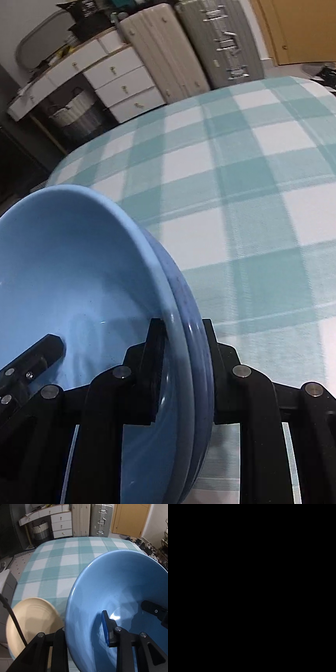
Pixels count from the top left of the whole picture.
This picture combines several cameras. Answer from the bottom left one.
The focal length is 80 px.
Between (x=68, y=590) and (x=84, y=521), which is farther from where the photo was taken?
(x=84, y=521)

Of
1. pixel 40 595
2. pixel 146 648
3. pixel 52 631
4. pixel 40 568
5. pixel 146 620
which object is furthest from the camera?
pixel 40 568

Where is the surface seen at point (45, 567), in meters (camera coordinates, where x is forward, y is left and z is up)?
(0.336, 0.172, 0.090)

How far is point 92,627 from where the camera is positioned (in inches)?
4.19

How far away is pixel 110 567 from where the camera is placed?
110mm

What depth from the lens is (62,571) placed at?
0.316m

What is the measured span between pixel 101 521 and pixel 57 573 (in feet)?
4.407

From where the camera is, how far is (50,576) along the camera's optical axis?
0.304 meters

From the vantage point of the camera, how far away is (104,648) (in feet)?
0.323

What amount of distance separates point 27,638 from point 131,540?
1882mm

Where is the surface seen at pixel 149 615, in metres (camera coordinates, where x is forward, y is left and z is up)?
(0.118, -0.123, -0.053)

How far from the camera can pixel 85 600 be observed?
95mm

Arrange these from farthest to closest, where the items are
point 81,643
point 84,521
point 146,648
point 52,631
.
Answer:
point 84,521 > point 52,631 > point 81,643 > point 146,648

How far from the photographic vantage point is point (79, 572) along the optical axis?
0.310 m

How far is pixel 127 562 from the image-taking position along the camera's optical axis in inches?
4.39

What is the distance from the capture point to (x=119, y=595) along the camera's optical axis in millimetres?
141

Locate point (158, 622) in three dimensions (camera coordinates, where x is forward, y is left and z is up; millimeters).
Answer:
(98, -133, -63)

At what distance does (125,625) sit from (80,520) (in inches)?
59.33

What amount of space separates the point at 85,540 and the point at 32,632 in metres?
0.522

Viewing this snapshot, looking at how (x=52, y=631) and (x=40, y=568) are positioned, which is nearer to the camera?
(x=52, y=631)

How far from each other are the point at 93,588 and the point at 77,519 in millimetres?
1464

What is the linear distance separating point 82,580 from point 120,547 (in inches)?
18.44

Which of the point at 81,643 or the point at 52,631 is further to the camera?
the point at 52,631
